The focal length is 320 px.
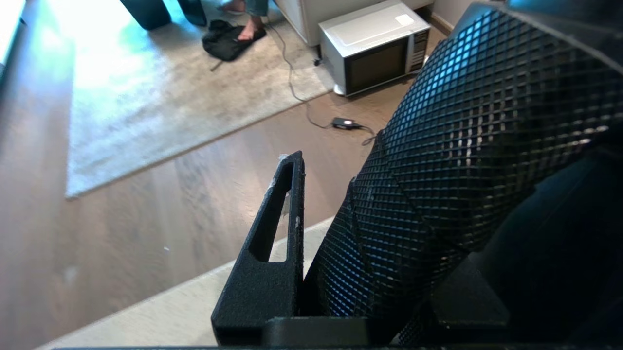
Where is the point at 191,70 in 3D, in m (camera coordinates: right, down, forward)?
(-0.809, -0.735, 2.108)

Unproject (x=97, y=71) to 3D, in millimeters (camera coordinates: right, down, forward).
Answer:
(-1592, -801, 2309)

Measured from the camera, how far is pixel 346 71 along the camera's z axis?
1502 mm

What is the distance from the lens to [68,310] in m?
1.379

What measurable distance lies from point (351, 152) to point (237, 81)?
0.919 metres

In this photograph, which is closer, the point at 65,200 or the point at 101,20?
the point at 65,200

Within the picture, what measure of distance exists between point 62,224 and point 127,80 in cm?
108.8

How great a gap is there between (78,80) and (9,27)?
1159 millimetres

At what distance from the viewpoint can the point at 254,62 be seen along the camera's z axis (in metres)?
2.019

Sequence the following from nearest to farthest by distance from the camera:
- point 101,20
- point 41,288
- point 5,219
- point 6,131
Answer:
point 41,288 < point 5,219 < point 6,131 < point 101,20

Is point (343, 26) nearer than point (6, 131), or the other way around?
point (343, 26)

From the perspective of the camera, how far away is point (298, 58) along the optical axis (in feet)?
6.417

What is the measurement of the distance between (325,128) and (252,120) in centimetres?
43.3

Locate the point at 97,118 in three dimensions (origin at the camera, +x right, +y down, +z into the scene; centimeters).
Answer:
(-141.1, -39.6, 204.2)

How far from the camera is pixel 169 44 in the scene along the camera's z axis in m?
2.306

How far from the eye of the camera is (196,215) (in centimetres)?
153.3

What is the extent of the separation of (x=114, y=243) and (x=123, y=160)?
0.530 metres

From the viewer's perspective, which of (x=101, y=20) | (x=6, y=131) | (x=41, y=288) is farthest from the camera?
(x=101, y=20)

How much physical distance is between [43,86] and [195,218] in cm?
189.5

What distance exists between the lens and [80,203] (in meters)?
1.695

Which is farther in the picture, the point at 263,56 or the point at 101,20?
the point at 101,20

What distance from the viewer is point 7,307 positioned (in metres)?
1.433

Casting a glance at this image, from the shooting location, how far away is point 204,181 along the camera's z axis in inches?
64.10
